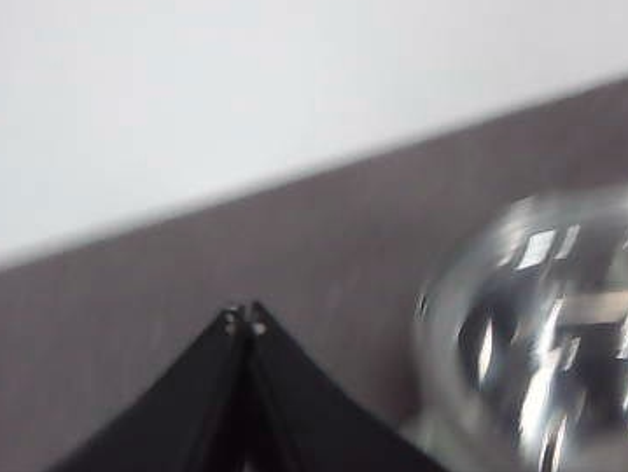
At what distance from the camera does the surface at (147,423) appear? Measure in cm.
9.1 centimeters.
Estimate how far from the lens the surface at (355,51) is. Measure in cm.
82.2 centimeters.
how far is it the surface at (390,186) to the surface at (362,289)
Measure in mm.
176 millimeters.
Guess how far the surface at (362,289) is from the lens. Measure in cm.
67.5 centimeters.
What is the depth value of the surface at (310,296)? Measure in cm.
68.0 centimeters.
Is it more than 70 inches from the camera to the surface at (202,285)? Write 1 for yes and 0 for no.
0
